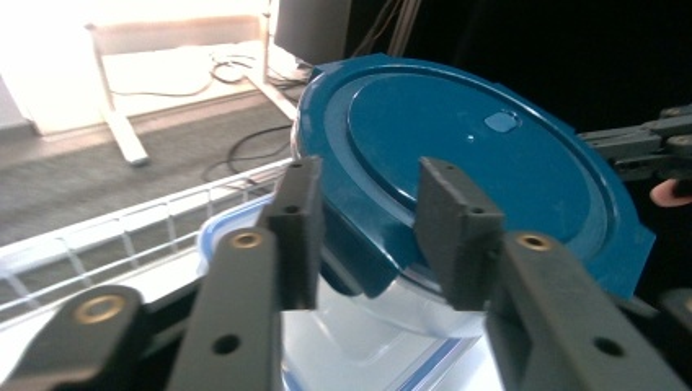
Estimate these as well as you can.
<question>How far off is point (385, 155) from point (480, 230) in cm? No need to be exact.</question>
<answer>7</answer>
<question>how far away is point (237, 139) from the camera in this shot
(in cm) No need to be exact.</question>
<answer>160</answer>
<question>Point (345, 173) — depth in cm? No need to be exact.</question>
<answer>13</answer>
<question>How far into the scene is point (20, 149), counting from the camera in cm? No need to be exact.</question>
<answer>131</answer>
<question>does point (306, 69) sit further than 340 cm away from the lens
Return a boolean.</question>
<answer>false</answer>
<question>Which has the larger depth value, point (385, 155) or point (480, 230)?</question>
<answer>point (385, 155)</answer>
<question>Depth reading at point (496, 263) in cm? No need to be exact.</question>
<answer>8</answer>
